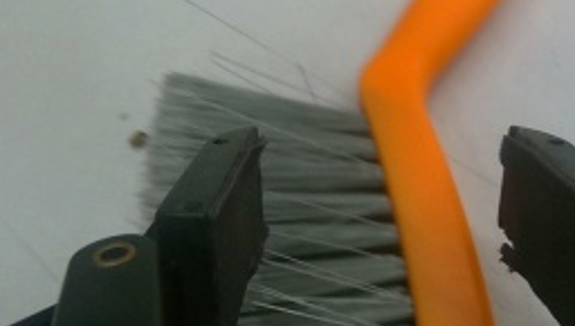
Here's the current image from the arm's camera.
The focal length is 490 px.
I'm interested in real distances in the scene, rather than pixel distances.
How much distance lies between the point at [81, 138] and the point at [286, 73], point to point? Roughly 0.069 m
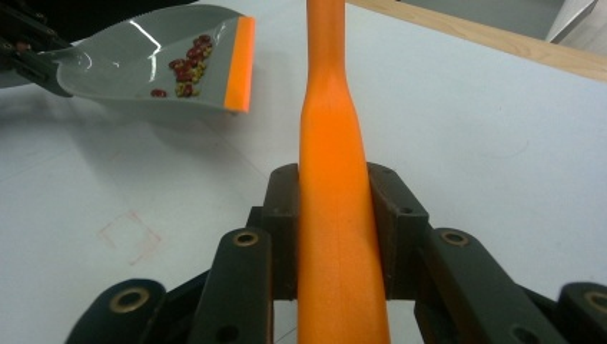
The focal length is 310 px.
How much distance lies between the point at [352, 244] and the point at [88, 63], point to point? Roughly 0.324 m
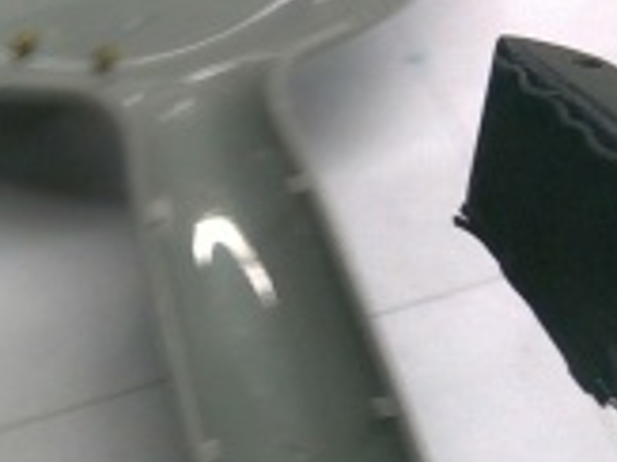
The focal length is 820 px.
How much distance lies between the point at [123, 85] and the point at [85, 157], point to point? Roughly 0.016 m
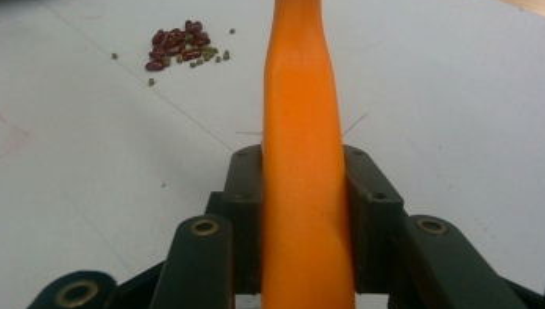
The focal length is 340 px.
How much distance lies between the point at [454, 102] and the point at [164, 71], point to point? Roughly 0.223 m
